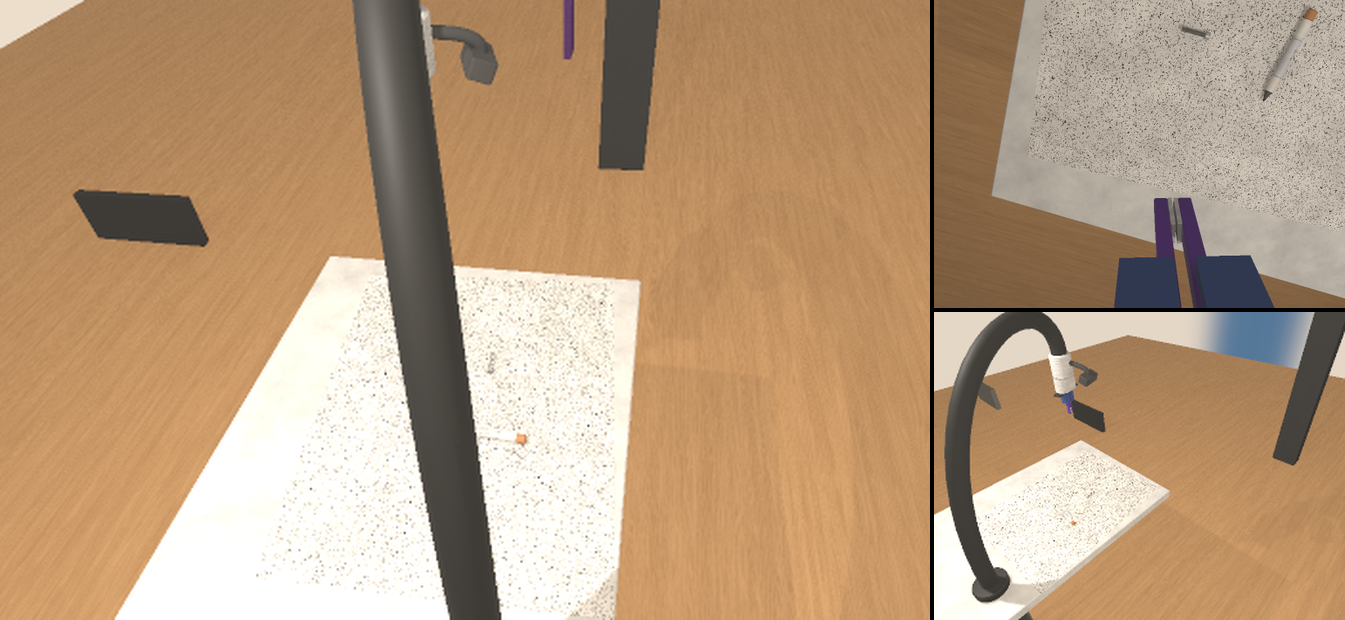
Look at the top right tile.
Depth check: which is nearer the camera, the spot at [1344, 143] or the marker near [1290, 51]? Reply in plain English.
=> Comparing the spot at [1344, 143] and the marker near [1290, 51], the smaller distance from the camera belongs to the marker near [1290, 51].
Could you check which is nearer to the camera, the spot at [1307, 298] or the bolt near [1197, 32]? Reply in plain English.
=> Weighing the spot at [1307, 298] against the bolt near [1197, 32] for camera distance, the nearer is the bolt near [1197, 32].
Find the distance between the spot at [1321, 195] and the camera. Reply in plain English.
=> The z-distance from the camera to the spot at [1321, 195] is 461 mm.
Tell me the distance between the camera and the spot at [1285, 183]. Reply in plain English.
=> The camera sees the spot at [1285, 183] at a depth of 454 mm.
At what distance from the camera does the spot at [997, 115] appear? Reply in plain English.
=> Seen from the camera, the spot at [997, 115] lies at a depth of 1390 mm.
From the viewpoint of this shot, is the spot at [938, 217] under 3000 mm away? Answer yes or no.
=> yes
Tell me the distance from the viewpoint to the spot at [1060, 250]. Reply in plain English.
=> The camera sees the spot at [1060, 250] at a depth of 1727 mm.
